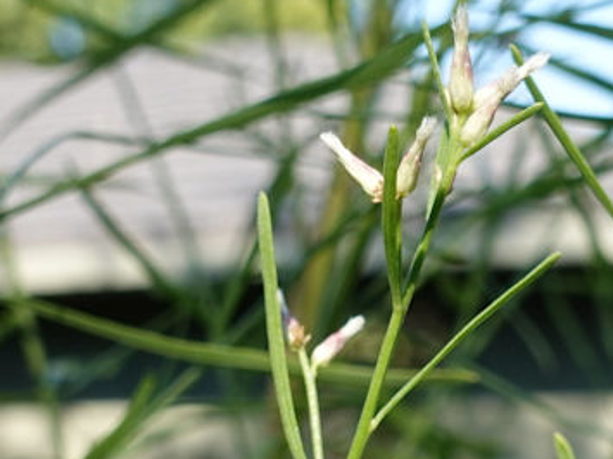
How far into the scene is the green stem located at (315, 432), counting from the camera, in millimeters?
222 millimeters
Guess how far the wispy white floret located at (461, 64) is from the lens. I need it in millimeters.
217 millimeters
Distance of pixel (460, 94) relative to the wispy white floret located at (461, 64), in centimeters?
0.4 centimeters
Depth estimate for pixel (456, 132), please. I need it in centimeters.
21.3 centimeters
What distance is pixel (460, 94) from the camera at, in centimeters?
21.5 centimeters
